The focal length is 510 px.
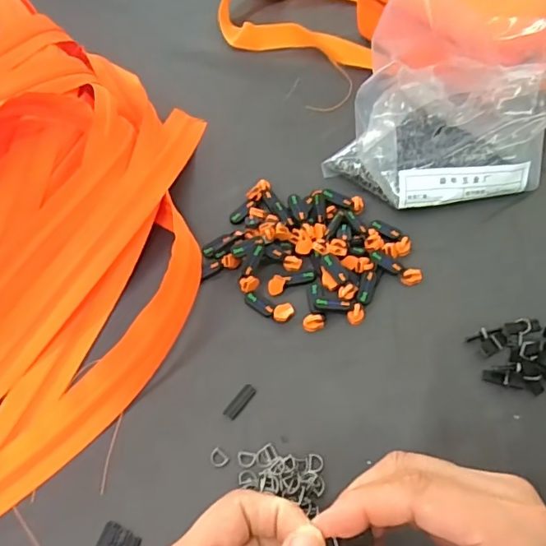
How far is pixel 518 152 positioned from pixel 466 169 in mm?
44

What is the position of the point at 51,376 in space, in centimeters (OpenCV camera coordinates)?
(-14.9, 6.9, 34.0)

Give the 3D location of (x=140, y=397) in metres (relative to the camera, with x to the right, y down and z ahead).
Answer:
(-0.087, 0.081, 0.331)

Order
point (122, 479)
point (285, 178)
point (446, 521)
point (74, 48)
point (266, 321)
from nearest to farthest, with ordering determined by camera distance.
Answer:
point (446, 521) → point (122, 479) → point (266, 321) → point (285, 178) → point (74, 48)

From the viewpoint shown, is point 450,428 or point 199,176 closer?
point 450,428

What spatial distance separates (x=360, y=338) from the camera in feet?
1.14

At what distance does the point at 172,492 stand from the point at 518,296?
26.2 centimetres

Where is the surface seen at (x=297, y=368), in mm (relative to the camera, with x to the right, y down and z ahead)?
(16, 64, 337)

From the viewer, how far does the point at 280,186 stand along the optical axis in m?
0.42

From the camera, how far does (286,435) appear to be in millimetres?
315

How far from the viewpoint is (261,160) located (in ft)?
1.46

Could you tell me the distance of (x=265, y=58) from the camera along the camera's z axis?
0.51 meters

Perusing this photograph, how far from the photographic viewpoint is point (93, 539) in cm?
28.8

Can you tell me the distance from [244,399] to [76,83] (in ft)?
0.98

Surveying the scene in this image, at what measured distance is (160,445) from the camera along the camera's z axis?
31.6cm

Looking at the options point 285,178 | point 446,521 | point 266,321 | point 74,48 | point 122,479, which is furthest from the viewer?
point 74,48

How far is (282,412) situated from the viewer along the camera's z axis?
0.32 meters

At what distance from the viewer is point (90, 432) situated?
1.046ft

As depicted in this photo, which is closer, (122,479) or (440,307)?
(122,479)

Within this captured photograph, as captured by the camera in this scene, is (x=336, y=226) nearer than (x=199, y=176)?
Yes

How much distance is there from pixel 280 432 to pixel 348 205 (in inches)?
7.15

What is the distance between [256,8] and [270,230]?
322 millimetres

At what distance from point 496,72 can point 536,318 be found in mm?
171
